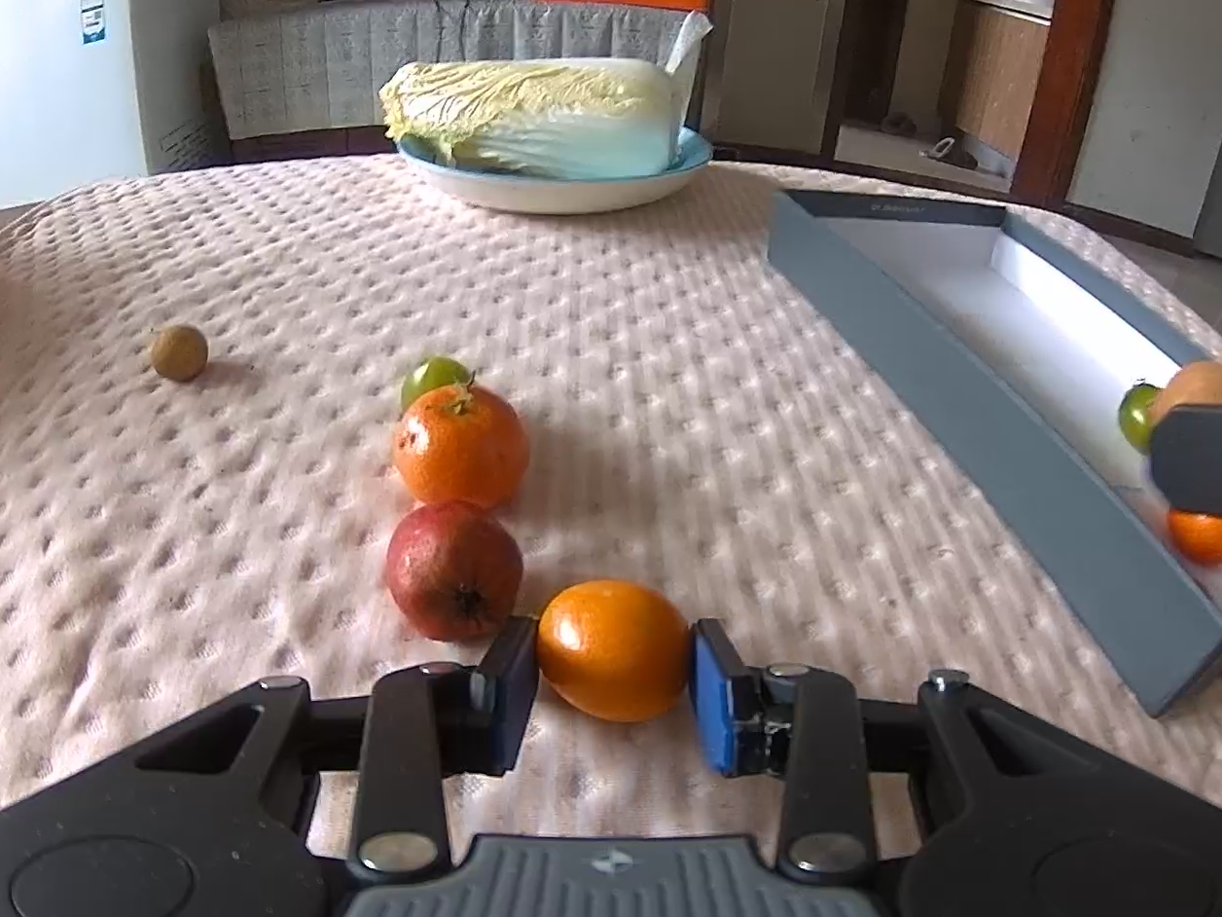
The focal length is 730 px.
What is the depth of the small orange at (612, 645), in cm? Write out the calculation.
Real size ~ 2.9 cm
Endpoints: (609, 722), (616, 580)
Apparent size = sqrt((616 - 609)**2 + (722 - 580)**2) = 142 px
Distance from the camera = focal length * real size / apparent size = 730 * 2.9 / 142 = 14.9 cm
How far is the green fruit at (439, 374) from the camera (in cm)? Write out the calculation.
Real size ~ 2.2 cm
Endpoints: (401, 390), (463, 365)
Apparent size = sqrt((463 - 401)**2 + (390 - 365)**2) = 67 px
Distance from the camera = focal length * real size / apparent size = 730 * 2.2 / 67 = 24.0 cm
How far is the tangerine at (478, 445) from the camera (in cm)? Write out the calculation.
Real size ~ 4.0 cm
Endpoints: (392, 439), (528, 450)
Apparent size = sqrt((528 - 392)**2 + (450 - 439)**2) = 136 px
Distance from the camera = focal length * real size / apparent size = 730 * 4.0 / 136 = 21.5 cm
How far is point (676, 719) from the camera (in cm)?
16.5
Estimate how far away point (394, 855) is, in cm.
5.8
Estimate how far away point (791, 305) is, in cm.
33.9
